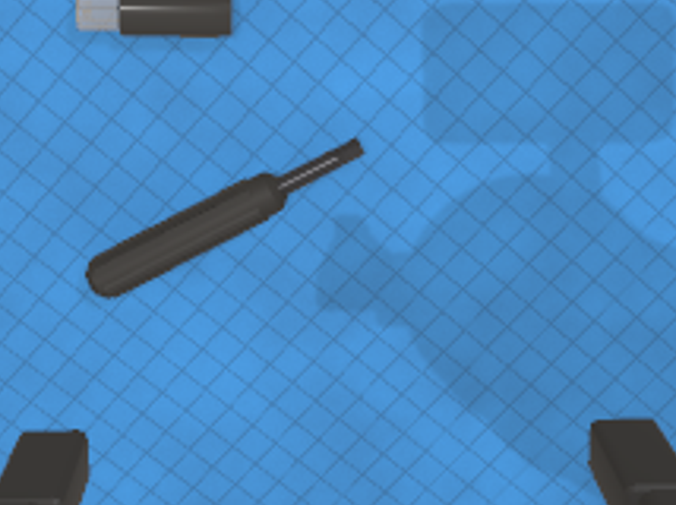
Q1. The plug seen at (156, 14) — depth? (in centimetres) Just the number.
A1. 37.1

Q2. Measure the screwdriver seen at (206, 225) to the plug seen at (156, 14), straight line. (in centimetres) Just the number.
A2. 7.8

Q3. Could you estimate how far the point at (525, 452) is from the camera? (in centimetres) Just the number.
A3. 45.6

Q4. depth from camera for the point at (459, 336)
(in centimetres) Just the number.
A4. 43.7

